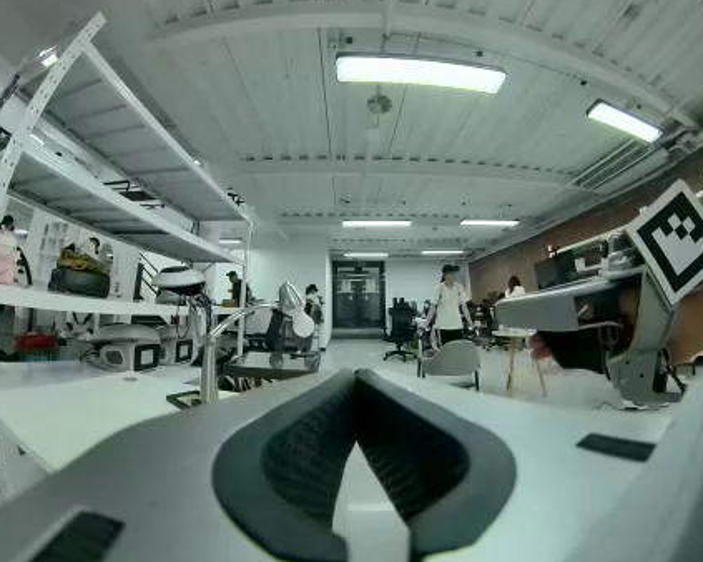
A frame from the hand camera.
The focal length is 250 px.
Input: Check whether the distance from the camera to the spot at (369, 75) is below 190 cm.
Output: Yes
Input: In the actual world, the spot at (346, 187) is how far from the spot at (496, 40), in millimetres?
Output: Approx. 2675 mm
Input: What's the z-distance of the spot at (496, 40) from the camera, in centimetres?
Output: Approx. 110.8 cm
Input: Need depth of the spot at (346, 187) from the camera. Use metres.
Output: Approx. 3.537 m
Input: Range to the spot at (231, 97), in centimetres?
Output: Approx. 173.3 cm
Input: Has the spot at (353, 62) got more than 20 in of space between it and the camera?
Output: Yes
